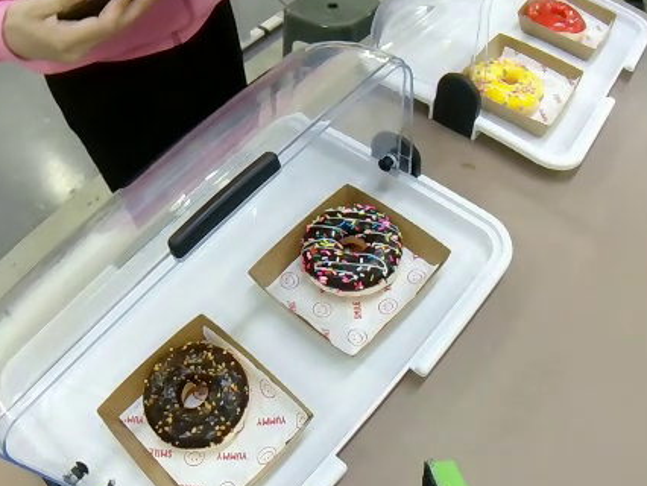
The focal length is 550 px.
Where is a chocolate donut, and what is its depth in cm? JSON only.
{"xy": [201, 363], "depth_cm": 46.8}
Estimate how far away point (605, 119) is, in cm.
57.4
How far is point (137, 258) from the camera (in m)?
0.335
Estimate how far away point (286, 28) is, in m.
1.622
